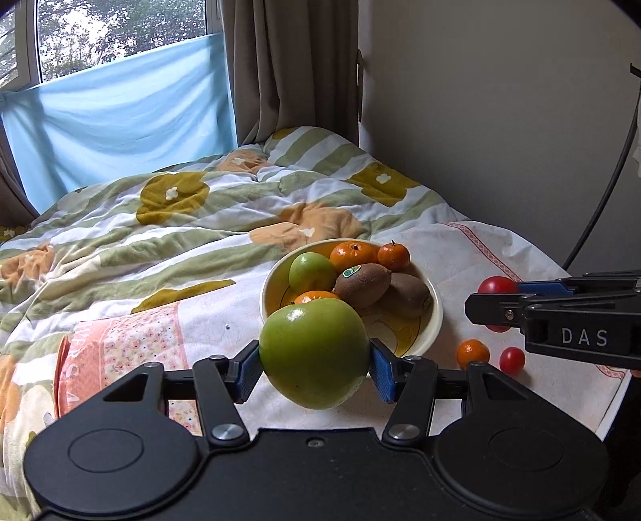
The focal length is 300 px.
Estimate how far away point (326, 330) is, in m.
0.119
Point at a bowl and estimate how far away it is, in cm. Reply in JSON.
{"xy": [404, 335], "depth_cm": 31.4}
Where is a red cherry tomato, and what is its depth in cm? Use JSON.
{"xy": [513, 359], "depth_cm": 26.3}
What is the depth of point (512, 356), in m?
0.265
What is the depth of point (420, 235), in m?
0.461
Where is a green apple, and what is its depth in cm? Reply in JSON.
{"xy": [312, 346], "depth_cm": 11.6}
